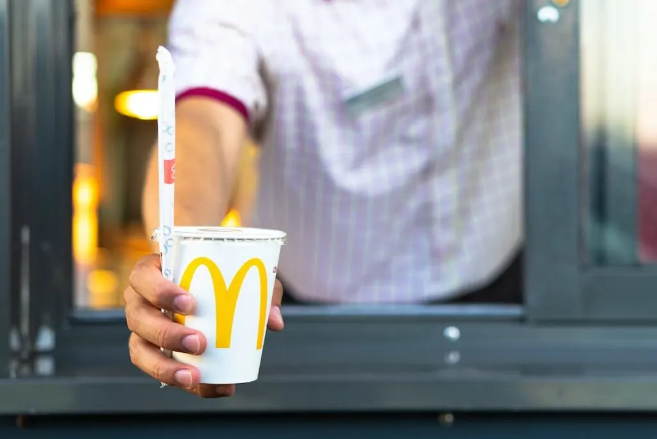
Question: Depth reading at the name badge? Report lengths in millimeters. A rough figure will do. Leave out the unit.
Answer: 1429

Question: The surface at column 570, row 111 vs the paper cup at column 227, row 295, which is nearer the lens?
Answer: paper cup at column 227, row 295

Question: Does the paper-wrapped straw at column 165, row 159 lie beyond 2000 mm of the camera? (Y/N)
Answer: N.

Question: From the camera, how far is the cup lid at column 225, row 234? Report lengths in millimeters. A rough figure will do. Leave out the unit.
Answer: 784

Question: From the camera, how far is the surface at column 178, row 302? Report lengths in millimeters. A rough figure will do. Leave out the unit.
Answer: 775

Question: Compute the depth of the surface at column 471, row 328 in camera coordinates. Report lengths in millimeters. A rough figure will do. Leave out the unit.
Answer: 1246

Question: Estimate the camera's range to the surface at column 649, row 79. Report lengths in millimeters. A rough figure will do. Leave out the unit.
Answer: 1231

